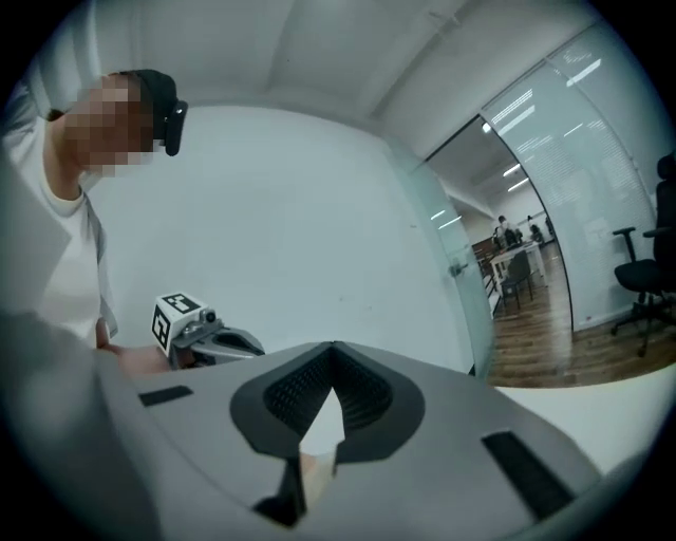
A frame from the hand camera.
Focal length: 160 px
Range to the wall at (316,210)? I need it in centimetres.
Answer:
That's 76.3cm.
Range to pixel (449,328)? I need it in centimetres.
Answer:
That's 98.0cm.
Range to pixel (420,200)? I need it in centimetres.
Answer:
That's 123.2cm.
